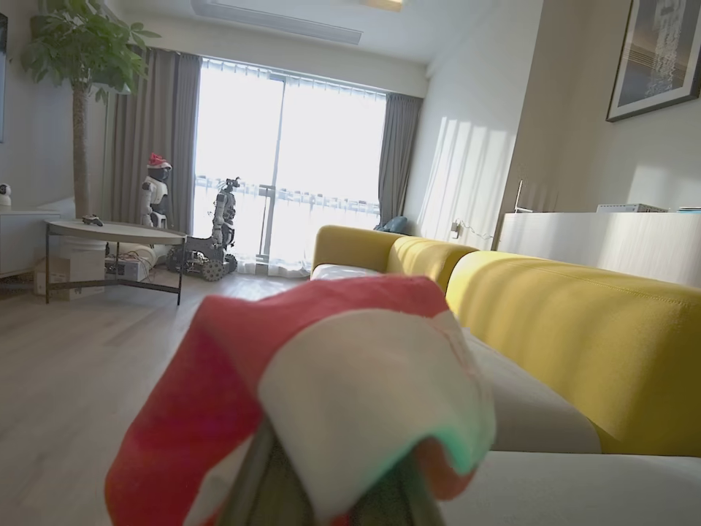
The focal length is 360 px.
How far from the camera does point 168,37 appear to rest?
3.477 m

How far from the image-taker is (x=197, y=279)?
3.158 m

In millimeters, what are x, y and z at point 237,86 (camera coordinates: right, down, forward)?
(-1200, -1876, 3751)

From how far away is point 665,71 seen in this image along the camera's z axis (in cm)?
150.2

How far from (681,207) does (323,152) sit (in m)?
3.167

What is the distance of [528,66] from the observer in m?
2.037

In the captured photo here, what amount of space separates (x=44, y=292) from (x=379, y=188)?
307.4cm

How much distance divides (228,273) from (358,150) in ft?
6.295

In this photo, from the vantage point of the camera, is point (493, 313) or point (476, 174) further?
point (476, 174)

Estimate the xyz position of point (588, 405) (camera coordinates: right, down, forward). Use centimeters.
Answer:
(54.8, 33.0, 86.0)

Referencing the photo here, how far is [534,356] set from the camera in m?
1.066

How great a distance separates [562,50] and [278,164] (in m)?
2.693

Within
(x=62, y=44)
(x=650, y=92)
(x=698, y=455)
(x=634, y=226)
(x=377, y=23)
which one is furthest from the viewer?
(x=377, y=23)

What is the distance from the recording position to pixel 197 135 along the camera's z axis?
11.983 ft

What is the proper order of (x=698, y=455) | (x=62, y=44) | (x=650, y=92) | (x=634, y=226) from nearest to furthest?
(x=698, y=455)
(x=634, y=226)
(x=650, y=92)
(x=62, y=44)

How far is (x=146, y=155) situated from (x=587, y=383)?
3.793m

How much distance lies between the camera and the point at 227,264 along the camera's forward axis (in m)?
3.463

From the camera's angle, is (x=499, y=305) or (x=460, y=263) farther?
(x=460, y=263)

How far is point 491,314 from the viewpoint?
1.338 meters

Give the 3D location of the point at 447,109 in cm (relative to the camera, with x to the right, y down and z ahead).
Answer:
(83.7, -133.3, 318.6)

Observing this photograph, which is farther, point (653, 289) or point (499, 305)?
point (499, 305)

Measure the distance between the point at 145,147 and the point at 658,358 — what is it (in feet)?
12.856

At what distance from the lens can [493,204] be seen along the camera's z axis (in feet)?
6.852
